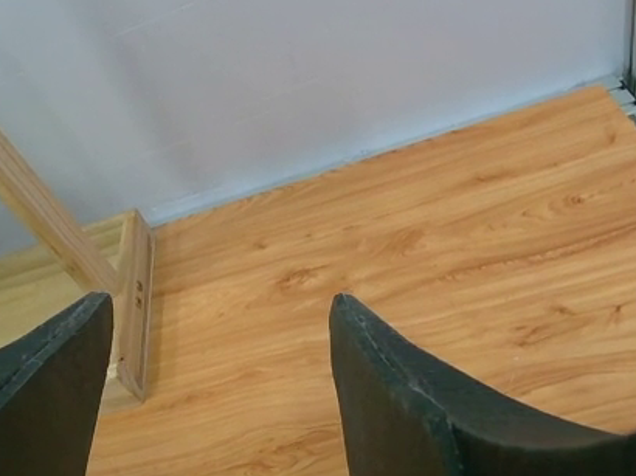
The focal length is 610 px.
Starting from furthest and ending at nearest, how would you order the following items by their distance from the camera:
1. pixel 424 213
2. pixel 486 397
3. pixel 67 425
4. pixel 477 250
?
pixel 424 213 > pixel 477 250 > pixel 67 425 > pixel 486 397

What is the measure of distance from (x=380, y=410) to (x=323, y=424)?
429 millimetres

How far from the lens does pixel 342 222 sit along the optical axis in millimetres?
662

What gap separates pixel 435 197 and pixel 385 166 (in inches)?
3.23

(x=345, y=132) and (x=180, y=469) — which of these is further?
(x=345, y=132)

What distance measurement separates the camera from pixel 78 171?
0.713 meters

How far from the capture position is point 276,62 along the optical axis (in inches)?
25.45

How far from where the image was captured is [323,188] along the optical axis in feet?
2.316

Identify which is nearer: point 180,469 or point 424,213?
point 180,469

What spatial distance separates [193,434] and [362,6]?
44.8cm

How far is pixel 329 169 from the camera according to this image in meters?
0.737

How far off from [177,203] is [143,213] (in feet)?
0.158

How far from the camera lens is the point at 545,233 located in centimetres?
57.6

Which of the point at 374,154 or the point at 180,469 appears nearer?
the point at 180,469

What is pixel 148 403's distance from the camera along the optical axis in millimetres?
574

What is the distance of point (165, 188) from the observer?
749 mm

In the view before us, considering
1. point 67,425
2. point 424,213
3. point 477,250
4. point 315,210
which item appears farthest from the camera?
point 315,210

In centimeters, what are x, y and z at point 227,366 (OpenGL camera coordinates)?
(-8.8, -12.4, -57.8)

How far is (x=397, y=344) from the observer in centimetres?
11.2

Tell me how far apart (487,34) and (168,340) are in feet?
1.526

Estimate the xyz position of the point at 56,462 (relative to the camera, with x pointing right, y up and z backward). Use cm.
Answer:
(-4.7, -4.1, -10.4)

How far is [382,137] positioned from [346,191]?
89mm

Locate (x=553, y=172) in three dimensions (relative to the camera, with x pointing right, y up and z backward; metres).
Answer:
(0.229, 0.064, -0.621)
